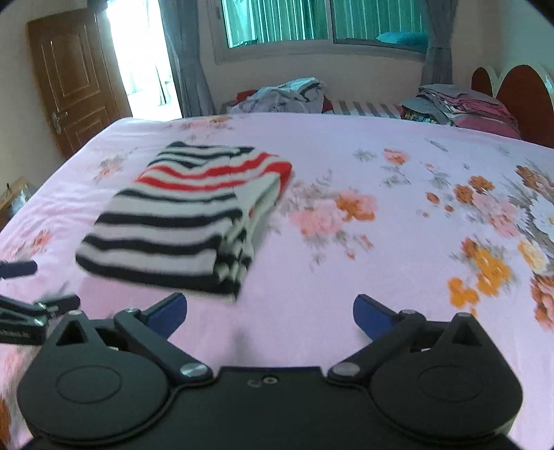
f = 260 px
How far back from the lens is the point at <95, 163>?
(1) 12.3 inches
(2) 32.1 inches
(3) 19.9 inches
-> (3) 19.9 inches
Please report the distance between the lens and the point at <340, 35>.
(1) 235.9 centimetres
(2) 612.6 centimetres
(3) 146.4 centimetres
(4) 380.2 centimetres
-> (3) 146.4 centimetres
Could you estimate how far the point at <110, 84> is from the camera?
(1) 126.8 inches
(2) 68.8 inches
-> (2) 68.8 inches
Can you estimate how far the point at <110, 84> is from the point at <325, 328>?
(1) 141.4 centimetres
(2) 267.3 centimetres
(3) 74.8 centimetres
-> (2) 267.3 centimetres
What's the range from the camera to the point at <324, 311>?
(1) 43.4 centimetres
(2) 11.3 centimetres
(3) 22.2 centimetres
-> (3) 22.2 centimetres
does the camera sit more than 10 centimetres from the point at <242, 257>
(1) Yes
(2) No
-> (1) Yes
